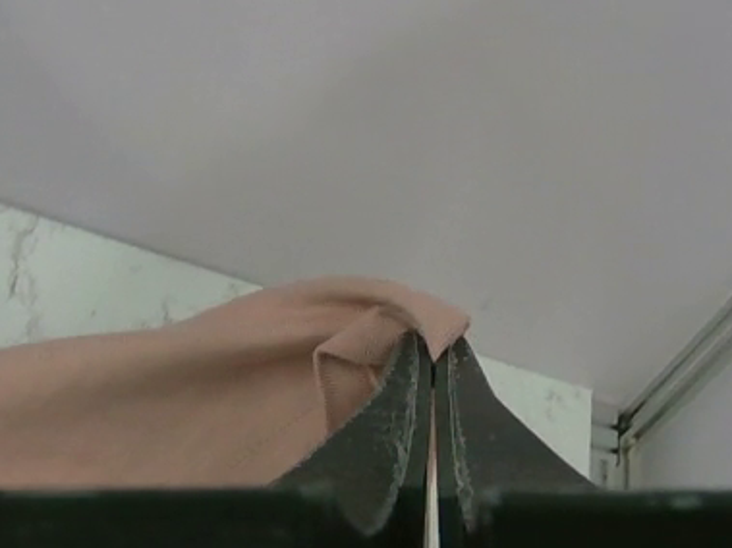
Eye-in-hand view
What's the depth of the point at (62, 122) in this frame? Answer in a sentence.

The camera's distance to the point at (62, 122) comes out to 28.0 inches.

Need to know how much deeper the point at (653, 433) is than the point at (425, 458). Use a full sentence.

From the camera, the point at (653, 433) is more distant than the point at (425, 458) by 27.7 inches.

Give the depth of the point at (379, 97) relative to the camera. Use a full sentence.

The estimated depth of the point at (379, 97) from the camera is 24.0 inches.

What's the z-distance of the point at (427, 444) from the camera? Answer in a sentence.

The camera's distance to the point at (427, 444) comes out to 3.6 inches.

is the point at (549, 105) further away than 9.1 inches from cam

yes

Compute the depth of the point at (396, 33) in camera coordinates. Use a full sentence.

Looking through the camera, the point at (396, 33) is about 22.1 inches away.

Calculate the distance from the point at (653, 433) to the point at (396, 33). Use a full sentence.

distance from the point at (653, 433) to the point at (396, 33) is roughly 20.0 inches

